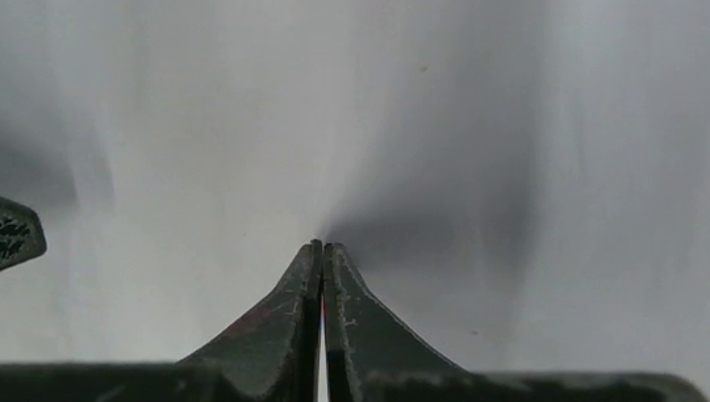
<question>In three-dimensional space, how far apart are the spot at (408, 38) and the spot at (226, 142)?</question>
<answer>0.059 meters</answer>
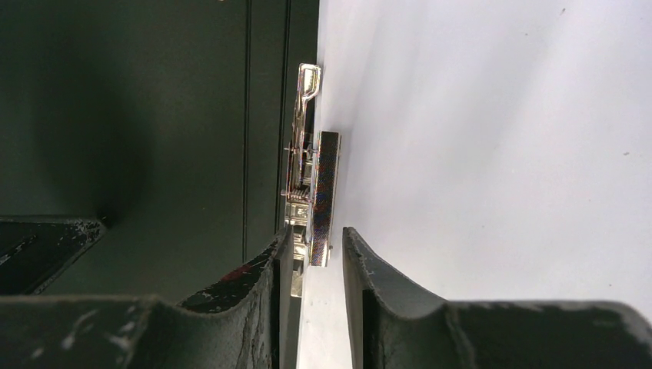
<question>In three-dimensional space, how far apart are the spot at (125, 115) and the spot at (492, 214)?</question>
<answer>0.213 meters</answer>
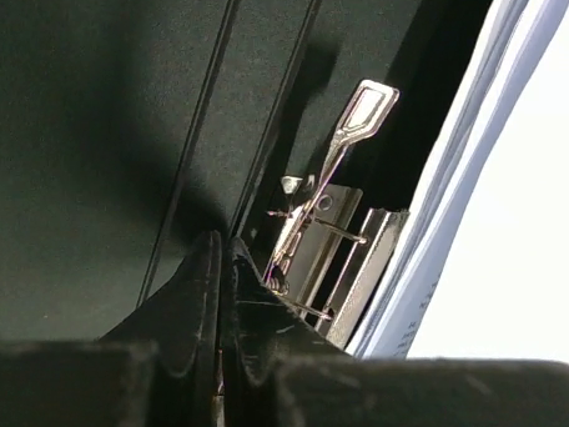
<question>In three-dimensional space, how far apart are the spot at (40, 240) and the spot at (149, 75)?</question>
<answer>0.049 meters</answer>
